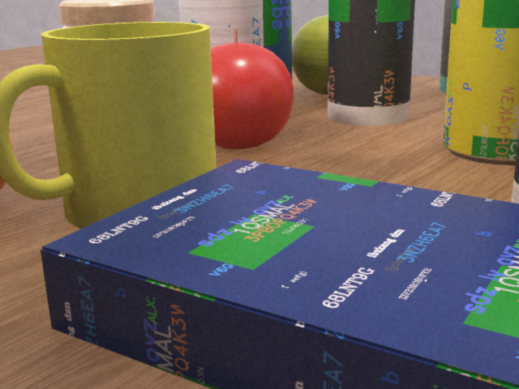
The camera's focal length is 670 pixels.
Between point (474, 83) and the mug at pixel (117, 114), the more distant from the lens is point (474, 83).
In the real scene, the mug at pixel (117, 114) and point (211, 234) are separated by 0.098 m, point to point.
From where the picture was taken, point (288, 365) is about 0.193 m away.
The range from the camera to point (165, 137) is 0.324 m.
